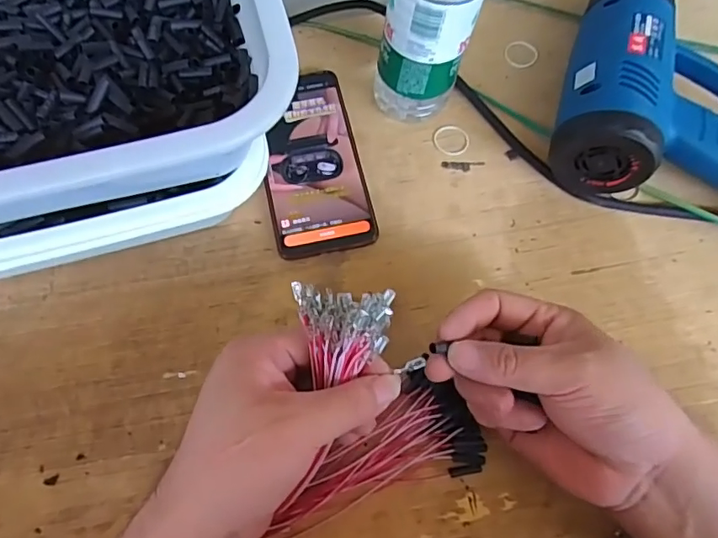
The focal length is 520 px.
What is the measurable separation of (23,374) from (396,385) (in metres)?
0.263

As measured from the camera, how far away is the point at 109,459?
0.331 metres

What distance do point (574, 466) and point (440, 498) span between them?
0.090 meters

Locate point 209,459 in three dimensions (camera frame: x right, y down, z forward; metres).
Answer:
(-0.070, 0.088, 0.236)

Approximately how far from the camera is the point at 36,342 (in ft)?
1.166

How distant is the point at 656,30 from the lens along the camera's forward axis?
15.57 inches

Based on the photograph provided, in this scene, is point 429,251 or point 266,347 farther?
point 429,251

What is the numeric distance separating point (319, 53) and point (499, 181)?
19.5 cm

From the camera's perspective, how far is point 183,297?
0.377 meters

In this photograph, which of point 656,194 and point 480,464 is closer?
point 480,464

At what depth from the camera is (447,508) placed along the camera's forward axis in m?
0.338

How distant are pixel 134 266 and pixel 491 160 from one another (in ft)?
0.973

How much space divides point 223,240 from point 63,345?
137mm

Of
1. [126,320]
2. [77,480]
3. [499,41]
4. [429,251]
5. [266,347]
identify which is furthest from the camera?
[499,41]

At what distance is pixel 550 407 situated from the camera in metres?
0.288

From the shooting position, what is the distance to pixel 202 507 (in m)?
0.230

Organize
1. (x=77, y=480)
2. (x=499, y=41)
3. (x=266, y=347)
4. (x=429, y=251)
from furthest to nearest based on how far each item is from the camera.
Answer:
(x=499, y=41) → (x=429, y=251) → (x=77, y=480) → (x=266, y=347)

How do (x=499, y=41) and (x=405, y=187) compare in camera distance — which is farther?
(x=499, y=41)

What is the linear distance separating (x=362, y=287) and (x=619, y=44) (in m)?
0.254

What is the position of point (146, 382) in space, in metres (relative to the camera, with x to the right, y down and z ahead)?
(-0.149, 0.079, 0.351)

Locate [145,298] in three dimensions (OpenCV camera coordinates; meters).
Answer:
(-0.159, 0.022, 0.374)

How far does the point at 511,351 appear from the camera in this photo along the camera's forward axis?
289 millimetres

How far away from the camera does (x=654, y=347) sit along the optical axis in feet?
1.269
